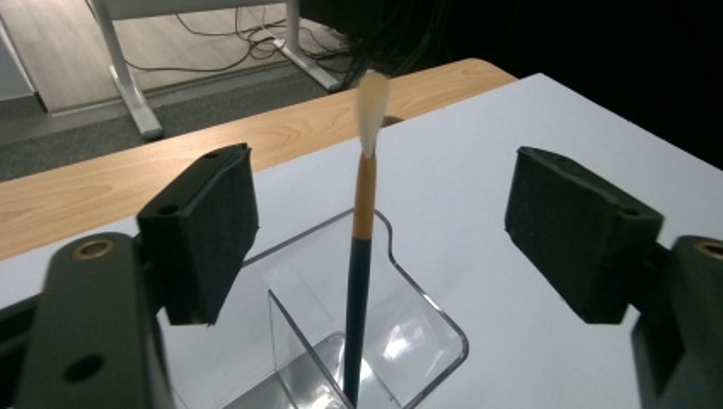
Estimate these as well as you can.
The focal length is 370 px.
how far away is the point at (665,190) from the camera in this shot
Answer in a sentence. The distance from the camera to the point at (665,190) is 345 mm.
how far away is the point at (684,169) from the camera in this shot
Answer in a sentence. The distance from the camera to the point at (684,169) is 374 mm.
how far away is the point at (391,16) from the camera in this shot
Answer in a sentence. The distance from the camera to the point at (391,16) is 1453 mm.
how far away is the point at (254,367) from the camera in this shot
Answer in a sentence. The distance from the camera to the point at (254,367) is 184 mm.
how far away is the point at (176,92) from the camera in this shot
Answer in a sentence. The distance from the camera to the point at (176,92) is 1508 mm.
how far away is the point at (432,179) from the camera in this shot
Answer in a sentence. The distance from the camera to the point at (432,179) is 312 mm.
